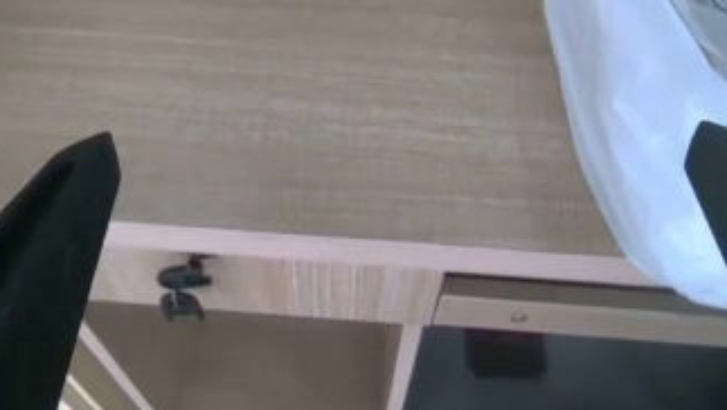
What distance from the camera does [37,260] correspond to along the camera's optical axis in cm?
9.5

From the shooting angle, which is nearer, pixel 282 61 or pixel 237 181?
pixel 237 181

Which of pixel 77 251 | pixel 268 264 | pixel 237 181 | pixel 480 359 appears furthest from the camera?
pixel 480 359

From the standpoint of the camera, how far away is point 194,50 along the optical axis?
0.43m

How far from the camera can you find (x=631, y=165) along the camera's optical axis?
331 millimetres

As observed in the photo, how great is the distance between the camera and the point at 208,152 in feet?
1.28

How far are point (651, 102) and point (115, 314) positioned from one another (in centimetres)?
50.0

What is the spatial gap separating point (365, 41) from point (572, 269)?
175mm

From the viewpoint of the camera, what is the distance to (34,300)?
9.4cm

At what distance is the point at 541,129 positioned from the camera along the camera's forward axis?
412mm

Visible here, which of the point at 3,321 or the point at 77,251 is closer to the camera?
the point at 3,321

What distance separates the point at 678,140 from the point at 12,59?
0.35m

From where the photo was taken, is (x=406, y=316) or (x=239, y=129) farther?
(x=406, y=316)

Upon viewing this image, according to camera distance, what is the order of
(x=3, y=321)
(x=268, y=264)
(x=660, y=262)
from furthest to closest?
(x=268, y=264)
(x=660, y=262)
(x=3, y=321)

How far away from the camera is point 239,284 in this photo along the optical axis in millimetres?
443

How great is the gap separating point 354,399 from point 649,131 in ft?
2.15

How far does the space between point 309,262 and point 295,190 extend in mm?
54

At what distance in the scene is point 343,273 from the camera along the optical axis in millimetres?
433

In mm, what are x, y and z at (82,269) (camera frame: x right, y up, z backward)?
(-43, -10, -112)

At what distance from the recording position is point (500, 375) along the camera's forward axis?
104.0cm

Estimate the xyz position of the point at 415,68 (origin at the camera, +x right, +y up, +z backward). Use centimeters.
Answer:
(2.9, 7.8, -43.0)

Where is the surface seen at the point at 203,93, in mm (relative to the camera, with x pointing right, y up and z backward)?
(-90, 62, -412)

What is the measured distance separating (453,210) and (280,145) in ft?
0.32
